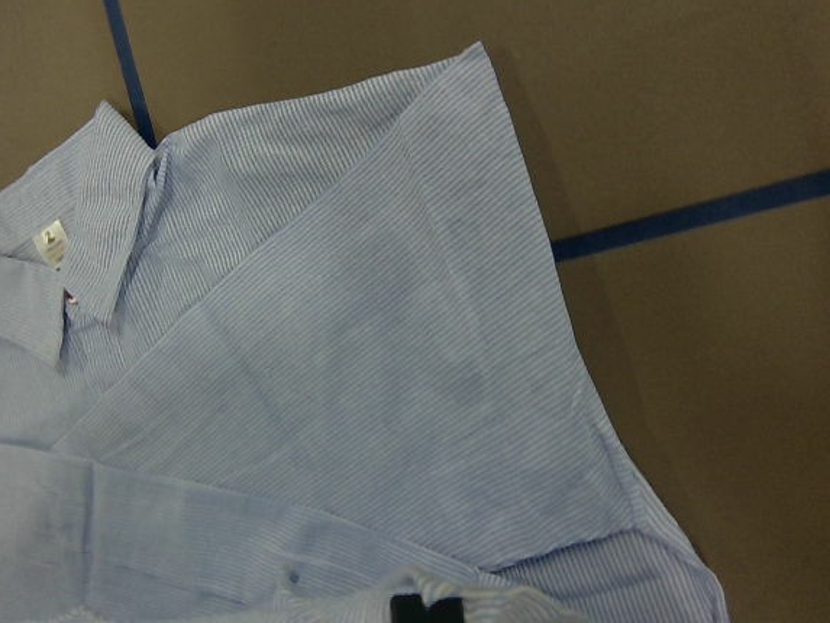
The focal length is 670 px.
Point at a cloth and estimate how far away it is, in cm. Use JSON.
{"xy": [316, 319], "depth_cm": 34.1}
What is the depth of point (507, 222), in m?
0.304
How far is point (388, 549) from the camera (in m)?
0.339
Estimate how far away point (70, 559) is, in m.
0.420
